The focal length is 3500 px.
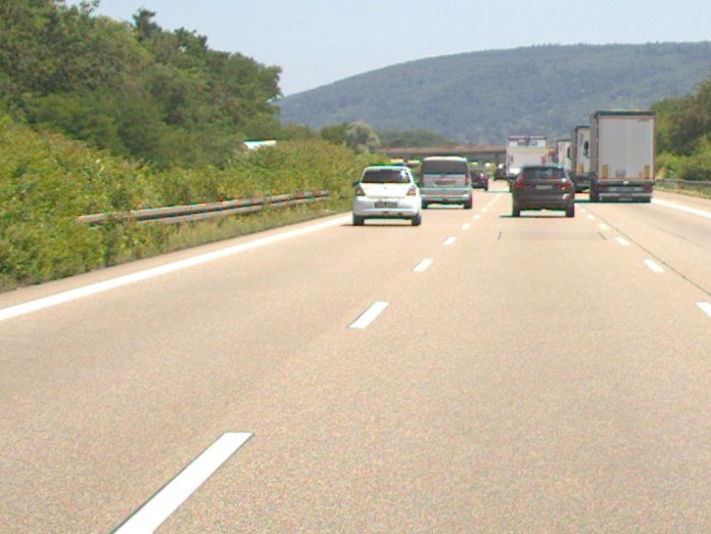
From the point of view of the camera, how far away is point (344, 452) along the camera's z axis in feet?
60.3

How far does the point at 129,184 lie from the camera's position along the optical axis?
54726 mm

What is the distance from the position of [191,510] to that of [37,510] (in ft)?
2.21

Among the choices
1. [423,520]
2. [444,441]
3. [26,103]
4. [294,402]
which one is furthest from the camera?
[26,103]

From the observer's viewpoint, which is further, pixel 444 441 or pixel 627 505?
pixel 444 441

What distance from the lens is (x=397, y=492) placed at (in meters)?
16.3

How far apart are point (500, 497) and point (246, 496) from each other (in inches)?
45.8

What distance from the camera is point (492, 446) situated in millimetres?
19081

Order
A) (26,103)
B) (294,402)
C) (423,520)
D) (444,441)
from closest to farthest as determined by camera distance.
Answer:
(423,520) → (444,441) → (294,402) → (26,103)

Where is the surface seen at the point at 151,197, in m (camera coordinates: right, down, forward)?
(-3.37, -1.13, 58.15)

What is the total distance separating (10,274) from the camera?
1575 inches

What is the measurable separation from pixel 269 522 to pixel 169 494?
1235 mm

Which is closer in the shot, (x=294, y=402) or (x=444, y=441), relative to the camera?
(x=444, y=441)

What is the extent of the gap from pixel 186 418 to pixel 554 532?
6.55 metres

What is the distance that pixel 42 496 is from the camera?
16.1m

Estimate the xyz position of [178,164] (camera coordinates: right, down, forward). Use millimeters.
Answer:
(-3453, -1994, 68415)

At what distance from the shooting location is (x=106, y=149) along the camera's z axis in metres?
54.0

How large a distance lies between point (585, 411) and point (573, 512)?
595 cm

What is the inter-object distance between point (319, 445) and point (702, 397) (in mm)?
4400

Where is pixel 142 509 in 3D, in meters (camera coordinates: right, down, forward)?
(-0.93, 1.06, 15.46)

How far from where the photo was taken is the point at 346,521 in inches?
592

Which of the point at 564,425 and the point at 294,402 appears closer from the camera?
the point at 564,425

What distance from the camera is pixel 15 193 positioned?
4252 cm
